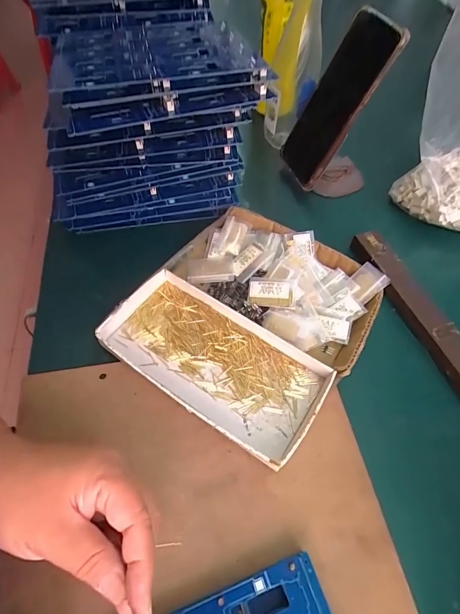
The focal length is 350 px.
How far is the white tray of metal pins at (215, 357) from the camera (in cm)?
30.5
